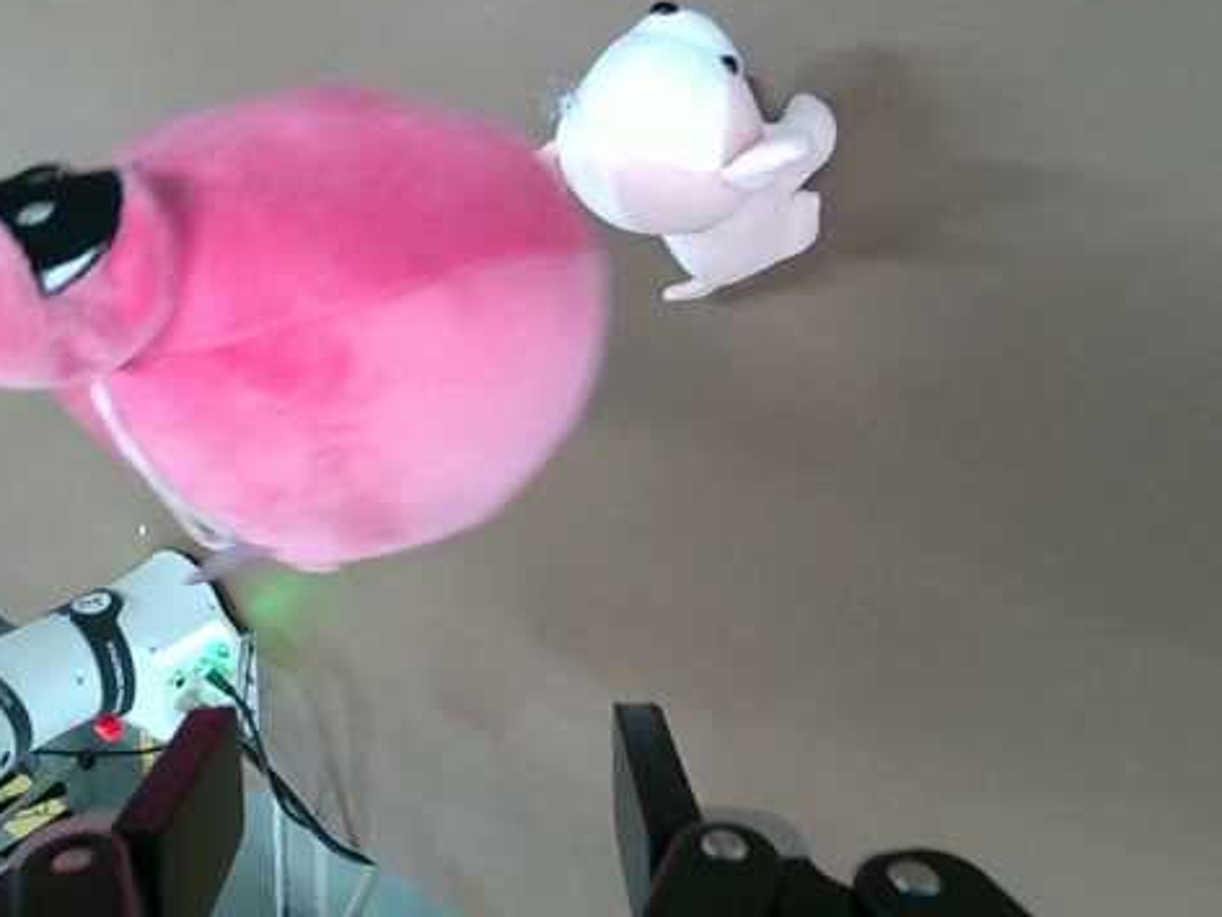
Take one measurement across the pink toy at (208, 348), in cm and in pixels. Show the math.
True size: about 15.4 cm
Edges: (155, 129), (255, 544)
Size in the image = sqrt((255 - 155)^2 + (544 - 129)^2) = 427 px
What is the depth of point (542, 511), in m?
0.789
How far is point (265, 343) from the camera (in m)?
0.328
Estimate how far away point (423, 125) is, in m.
0.366
